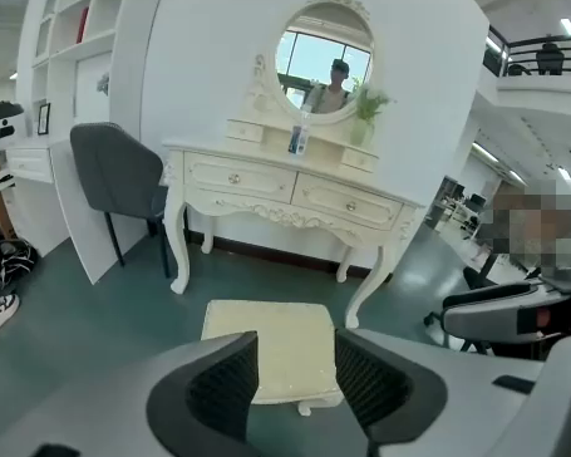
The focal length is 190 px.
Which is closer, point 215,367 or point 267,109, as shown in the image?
point 215,367

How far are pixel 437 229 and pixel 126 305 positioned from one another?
4.69m

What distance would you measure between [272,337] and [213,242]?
969 millimetres

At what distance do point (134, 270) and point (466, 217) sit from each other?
257.42 inches

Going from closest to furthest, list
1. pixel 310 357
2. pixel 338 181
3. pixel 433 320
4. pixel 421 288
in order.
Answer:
pixel 310 357
pixel 338 181
pixel 433 320
pixel 421 288

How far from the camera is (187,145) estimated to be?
564 mm

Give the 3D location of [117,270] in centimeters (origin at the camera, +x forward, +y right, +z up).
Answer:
(90.5, -100.9, -23.5)

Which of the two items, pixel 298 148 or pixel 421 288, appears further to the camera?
pixel 421 288

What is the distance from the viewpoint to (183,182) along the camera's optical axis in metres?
0.64

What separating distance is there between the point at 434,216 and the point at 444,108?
11.092 feet

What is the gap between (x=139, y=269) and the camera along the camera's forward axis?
3.170 feet

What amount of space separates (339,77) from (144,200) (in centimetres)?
103.2

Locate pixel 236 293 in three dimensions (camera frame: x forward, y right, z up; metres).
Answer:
(1.012, -0.278, -0.363)

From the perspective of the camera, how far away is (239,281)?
42.68 inches

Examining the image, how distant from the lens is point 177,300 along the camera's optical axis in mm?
872

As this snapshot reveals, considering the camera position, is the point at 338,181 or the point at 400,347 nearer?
the point at 400,347

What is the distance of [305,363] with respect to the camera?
1.261 feet

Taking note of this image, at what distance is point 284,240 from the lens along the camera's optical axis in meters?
1.23

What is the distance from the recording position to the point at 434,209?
3.24 m

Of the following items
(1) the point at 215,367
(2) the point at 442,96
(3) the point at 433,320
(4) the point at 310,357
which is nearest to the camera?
(1) the point at 215,367

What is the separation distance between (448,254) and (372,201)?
8.665 ft

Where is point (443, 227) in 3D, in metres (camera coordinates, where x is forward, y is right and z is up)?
(3.391, 3.442, 0.063)

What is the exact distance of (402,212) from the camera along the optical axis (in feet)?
2.09
